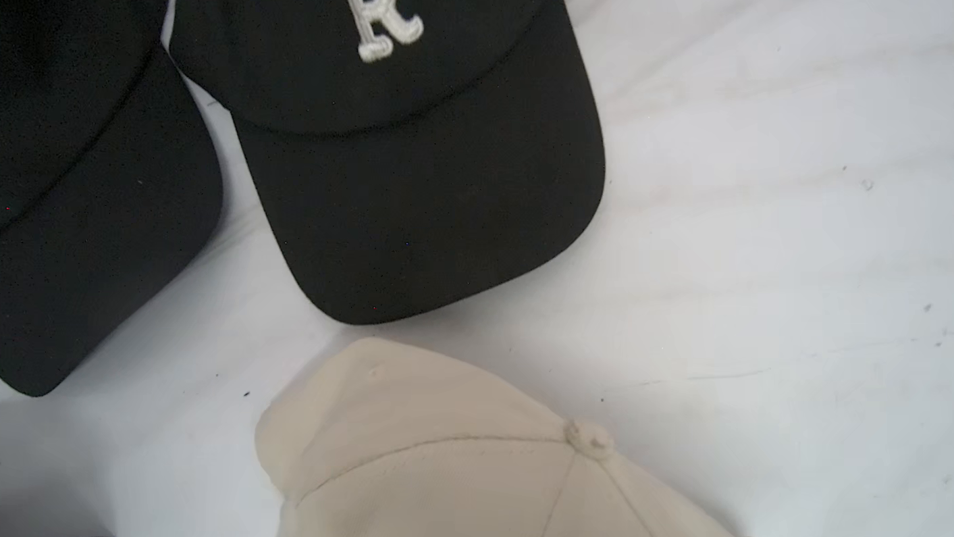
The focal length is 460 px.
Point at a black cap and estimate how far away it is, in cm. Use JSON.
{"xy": [384, 50], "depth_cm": 17.1}
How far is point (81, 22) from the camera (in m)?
0.219
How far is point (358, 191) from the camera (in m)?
0.201
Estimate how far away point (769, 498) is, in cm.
18.1
